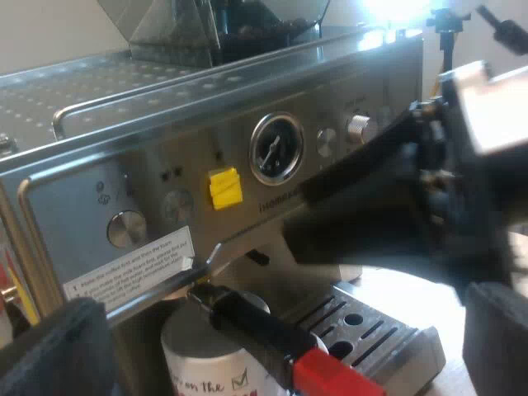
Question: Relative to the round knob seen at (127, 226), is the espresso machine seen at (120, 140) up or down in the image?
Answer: Up

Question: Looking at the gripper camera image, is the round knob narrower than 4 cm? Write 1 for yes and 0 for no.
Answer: 1

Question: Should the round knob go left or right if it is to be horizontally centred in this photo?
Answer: Right

